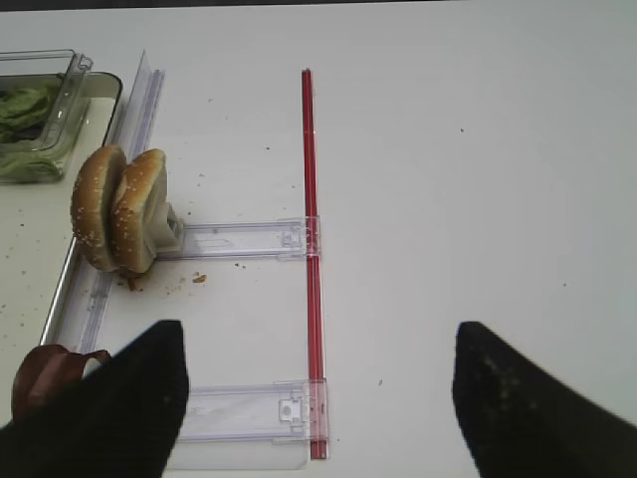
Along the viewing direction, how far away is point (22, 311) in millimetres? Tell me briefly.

Point (22, 311) appears at a camera distance of 369 mm.

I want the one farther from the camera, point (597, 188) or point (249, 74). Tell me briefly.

In this photo, of point (597, 188) and point (249, 74), the more distant one is point (249, 74).

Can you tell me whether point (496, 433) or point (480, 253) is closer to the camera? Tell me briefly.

Looking at point (496, 433) and point (480, 253), the camera sits closer to point (496, 433).

